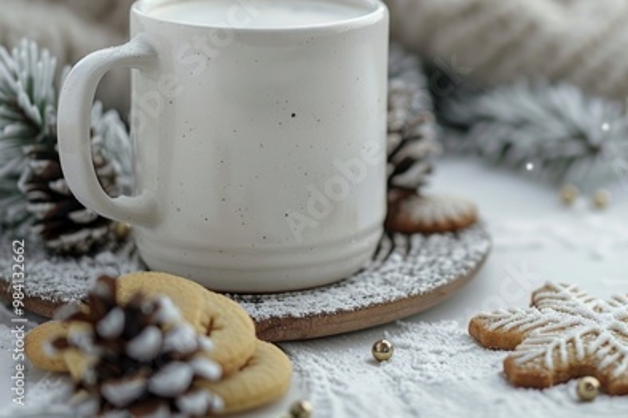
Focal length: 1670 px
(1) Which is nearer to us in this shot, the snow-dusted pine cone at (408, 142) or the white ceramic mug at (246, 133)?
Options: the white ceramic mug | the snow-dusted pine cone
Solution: the white ceramic mug
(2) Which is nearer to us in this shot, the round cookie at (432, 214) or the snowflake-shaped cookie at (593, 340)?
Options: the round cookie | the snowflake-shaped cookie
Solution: the snowflake-shaped cookie
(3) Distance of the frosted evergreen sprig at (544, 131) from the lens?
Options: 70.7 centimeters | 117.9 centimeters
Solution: 70.7 centimeters
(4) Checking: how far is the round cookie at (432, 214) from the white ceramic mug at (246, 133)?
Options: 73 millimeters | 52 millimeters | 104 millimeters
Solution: 104 millimeters
